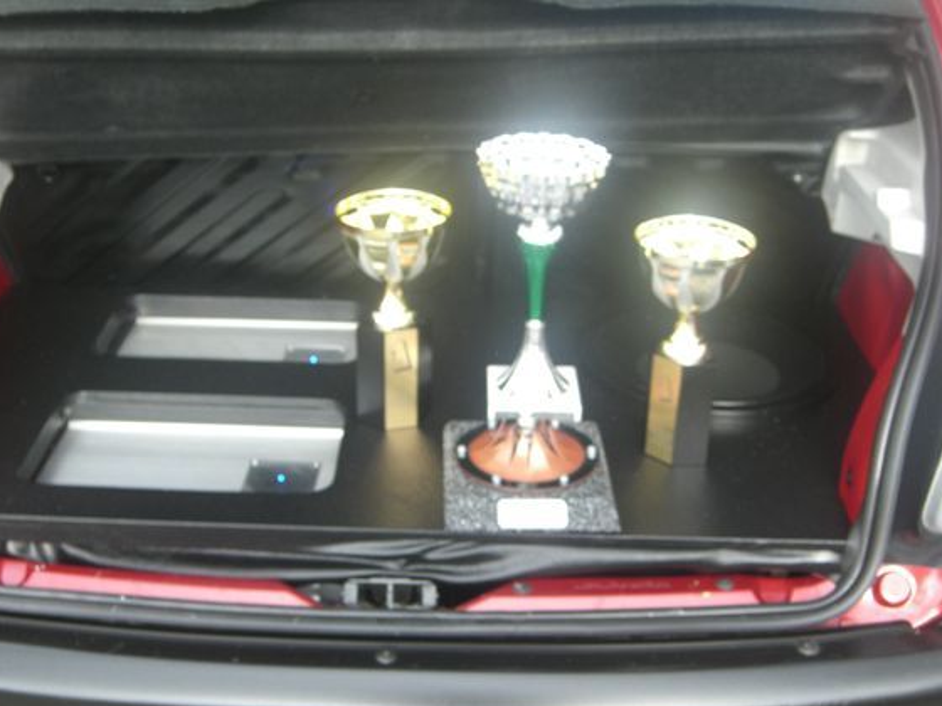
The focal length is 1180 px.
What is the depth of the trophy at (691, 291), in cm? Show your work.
Opposite edges: (694, 214), (694, 466)
Physical size: about 28.6 cm
Size in pixels = 466 - 214 = 252 px
Depth = focal length * physical size / size in pixels = 1180 * 28.6 / 252 = 133.9 cm
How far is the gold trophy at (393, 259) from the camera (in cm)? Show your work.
Opposite edges: (360, 191), (415, 427)
Physical size: about 29.0 cm
Size in pixels = sqrt((415 - 360)^2 + (427 - 191)^2) = 242 px
Depth = focal length * physical size / size in pixels = 1180 * 29.0 / 242 = 141.4 cm
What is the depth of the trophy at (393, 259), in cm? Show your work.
Opposite edges: (362, 191), (416, 427)
Physical size: about 28.9 cm
Size in pixels = sqrt((416 - 362)^2 + (427 - 191)^2) = 242 px
Depth = focal length * physical size / size in pixels = 1180 * 28.9 / 242 = 140.9 cm
